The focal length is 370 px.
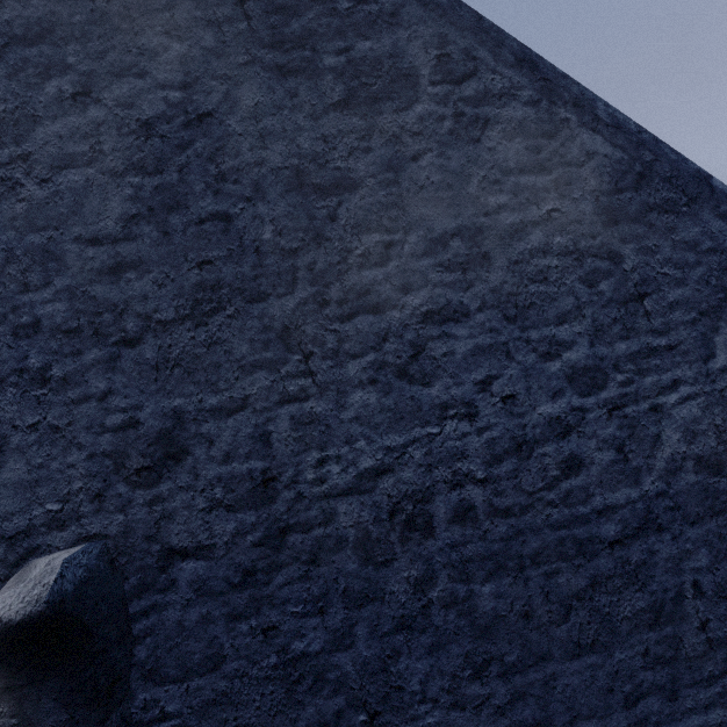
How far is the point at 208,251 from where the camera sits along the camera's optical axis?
1.89 m

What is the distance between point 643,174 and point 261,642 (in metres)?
3.27

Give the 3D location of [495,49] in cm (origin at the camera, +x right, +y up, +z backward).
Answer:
(73, 175, -206)

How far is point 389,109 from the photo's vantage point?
1998mm

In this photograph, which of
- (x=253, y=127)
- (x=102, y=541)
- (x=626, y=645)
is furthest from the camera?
(x=626, y=645)

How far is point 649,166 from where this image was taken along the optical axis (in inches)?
84.0

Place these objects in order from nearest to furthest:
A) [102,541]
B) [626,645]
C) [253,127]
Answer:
[102,541] → [253,127] → [626,645]

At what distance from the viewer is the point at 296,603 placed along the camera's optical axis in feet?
6.24

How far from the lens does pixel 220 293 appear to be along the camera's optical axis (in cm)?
189

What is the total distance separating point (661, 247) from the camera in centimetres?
212

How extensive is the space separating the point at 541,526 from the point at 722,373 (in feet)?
4.50

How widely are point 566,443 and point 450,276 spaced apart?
1.11 meters

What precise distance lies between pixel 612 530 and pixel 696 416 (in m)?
0.81

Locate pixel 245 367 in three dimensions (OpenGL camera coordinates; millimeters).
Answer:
(-602, -20, -1890)

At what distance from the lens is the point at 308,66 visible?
196 centimetres

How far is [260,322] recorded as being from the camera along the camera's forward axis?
1.90 meters

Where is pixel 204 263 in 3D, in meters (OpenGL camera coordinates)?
(-0.81, 0.51, -1.88)

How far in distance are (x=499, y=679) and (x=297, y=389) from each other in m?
1.88

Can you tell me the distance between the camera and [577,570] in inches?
80.5

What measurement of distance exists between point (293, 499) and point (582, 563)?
5.29 feet

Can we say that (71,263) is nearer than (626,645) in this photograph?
Yes

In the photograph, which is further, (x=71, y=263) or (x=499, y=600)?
(x=499, y=600)

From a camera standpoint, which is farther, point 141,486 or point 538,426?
point 538,426
